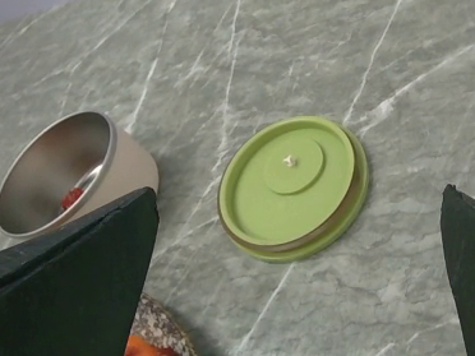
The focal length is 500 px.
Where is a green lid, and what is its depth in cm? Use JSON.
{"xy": [294, 186], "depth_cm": 34.9}
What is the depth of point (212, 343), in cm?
32.0
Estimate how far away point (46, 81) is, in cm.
62.7
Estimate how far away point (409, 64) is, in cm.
38.9
